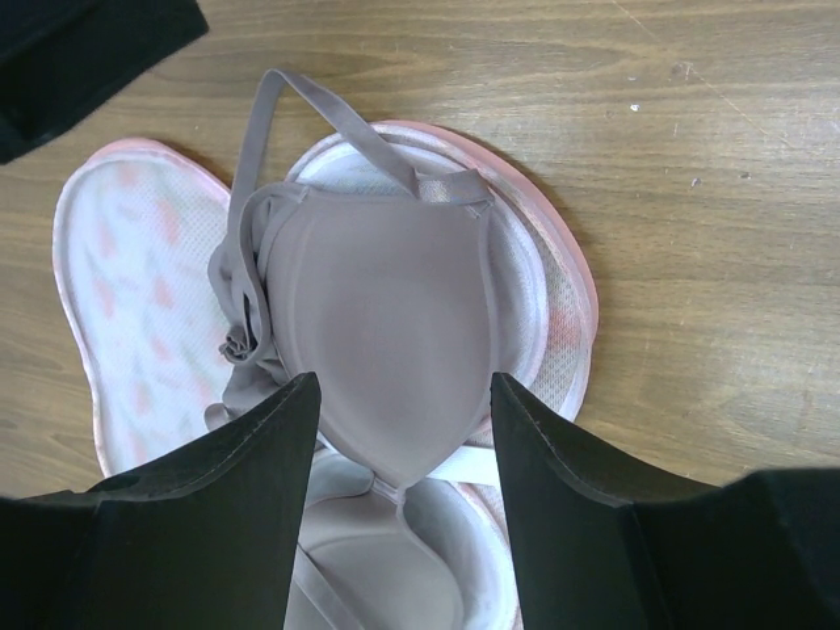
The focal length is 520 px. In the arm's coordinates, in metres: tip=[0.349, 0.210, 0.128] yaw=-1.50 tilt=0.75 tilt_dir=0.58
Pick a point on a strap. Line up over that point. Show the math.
Strap: at (307, 576)
Where the gripper would land: (485, 324)
Gap right in the image ≈ -0.094 m
Gap up in the image ≈ -0.148 m
Image right, in the arm's axes = (cos(yaw), sin(yaw)) = (cos(-1.50), sin(-1.50)) = (0.071, -0.997)
Image up, in the arm's axes = (-sin(yaw), cos(yaw)) = (0.997, 0.071)
Move = gap right · image right + gap up · image up = -0.094 · (0.071, -0.997) + (-0.148) · (0.997, 0.071) = (-0.154, 0.083) m
Target = tip + move = (0.349, 0.210) + (-0.154, 0.083) = (0.195, 0.293) m
Distance to move = √((-0.154)² + 0.083²) = 0.175 m
Lined up already (within 0.02 m)? 0.175 ≥ 0.02, so no
